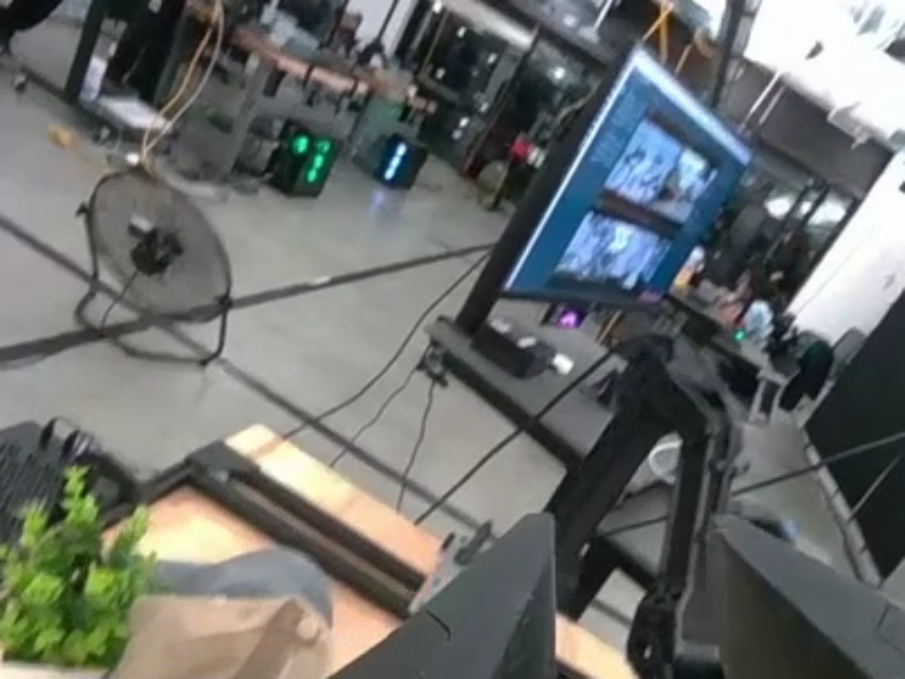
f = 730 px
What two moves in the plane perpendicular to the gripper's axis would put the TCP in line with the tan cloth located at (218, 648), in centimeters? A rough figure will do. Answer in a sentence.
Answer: The alignment correction needed for the tan cloth located at (218, 648) in gripper coordinates is 22 cm to the left and 24 cm down.
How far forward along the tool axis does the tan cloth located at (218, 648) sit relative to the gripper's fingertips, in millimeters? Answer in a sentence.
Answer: Projected onto the approach axis, the distance from the fingertips to the tan cloth located at (218, 648) comes to 274 mm.
